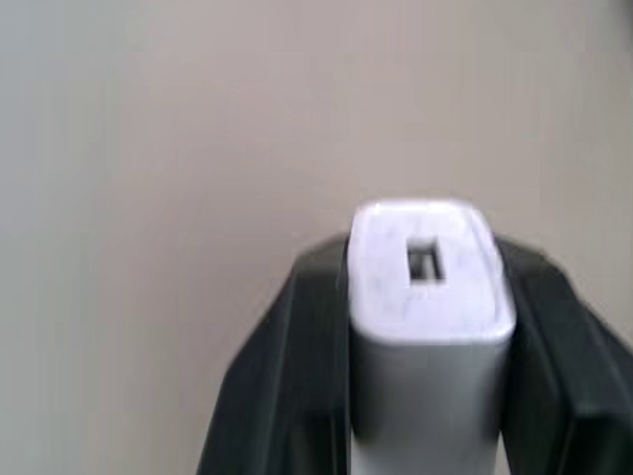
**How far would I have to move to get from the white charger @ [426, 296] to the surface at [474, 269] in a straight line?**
~0.9 cm

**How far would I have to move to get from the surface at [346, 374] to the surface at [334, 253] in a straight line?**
~2.6 cm

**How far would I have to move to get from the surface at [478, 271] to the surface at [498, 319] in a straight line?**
~0.9 cm

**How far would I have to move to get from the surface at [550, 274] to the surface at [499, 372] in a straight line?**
~1.6 cm

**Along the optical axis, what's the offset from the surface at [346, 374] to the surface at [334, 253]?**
~2.2 cm

